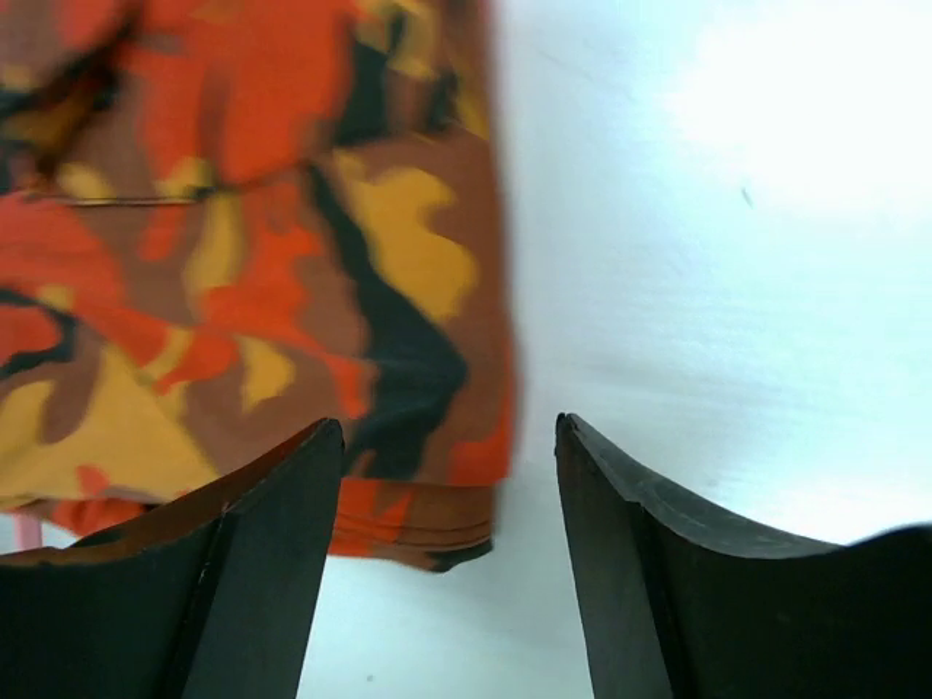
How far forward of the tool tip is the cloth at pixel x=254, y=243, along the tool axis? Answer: 102 mm
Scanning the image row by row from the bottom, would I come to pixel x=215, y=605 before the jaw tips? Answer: yes
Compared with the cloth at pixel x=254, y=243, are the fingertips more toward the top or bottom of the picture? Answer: bottom
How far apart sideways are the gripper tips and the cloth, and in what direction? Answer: left 81 mm
